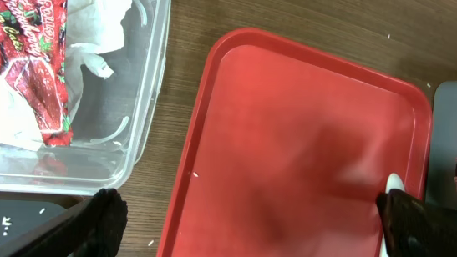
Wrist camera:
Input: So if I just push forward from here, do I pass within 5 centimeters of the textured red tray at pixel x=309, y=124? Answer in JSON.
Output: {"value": false}
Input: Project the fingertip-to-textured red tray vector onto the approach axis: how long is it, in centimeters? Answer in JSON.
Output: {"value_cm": 20}
